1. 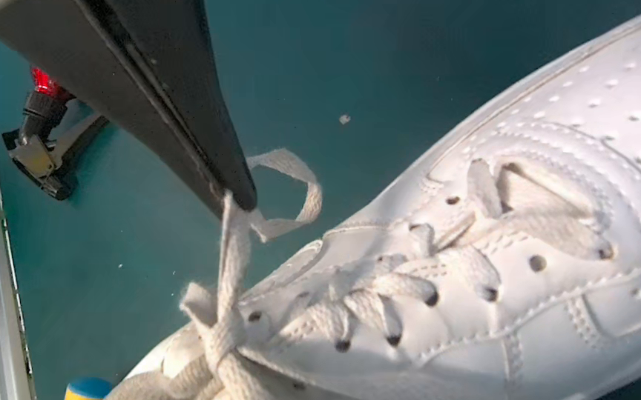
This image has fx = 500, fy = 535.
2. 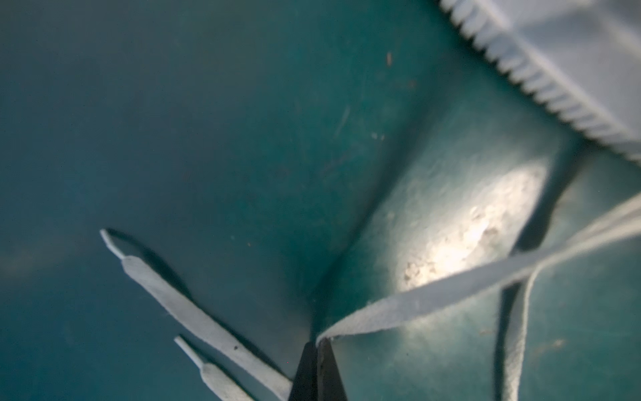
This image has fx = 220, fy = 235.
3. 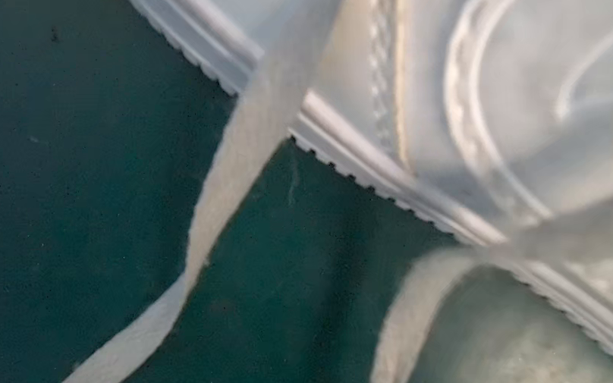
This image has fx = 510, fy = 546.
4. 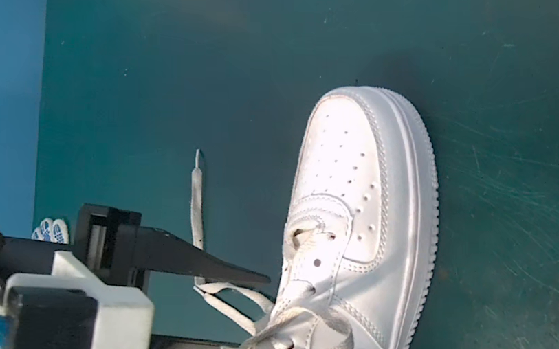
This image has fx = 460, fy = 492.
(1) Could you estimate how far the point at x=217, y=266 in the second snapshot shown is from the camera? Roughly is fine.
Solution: I'd say 10 cm.
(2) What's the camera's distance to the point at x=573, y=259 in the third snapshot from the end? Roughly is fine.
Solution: Close to 8 cm.
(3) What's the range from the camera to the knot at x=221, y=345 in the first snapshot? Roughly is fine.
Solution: About 12 cm.
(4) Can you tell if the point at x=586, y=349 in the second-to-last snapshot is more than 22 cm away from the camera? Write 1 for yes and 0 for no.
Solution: 0
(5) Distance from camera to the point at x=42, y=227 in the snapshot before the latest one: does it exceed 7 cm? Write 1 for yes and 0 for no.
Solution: 1
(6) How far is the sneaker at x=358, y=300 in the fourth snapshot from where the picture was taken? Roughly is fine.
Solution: 22 cm or so.
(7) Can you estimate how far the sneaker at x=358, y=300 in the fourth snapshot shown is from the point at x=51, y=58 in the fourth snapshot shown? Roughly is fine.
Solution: That's roughly 66 cm.
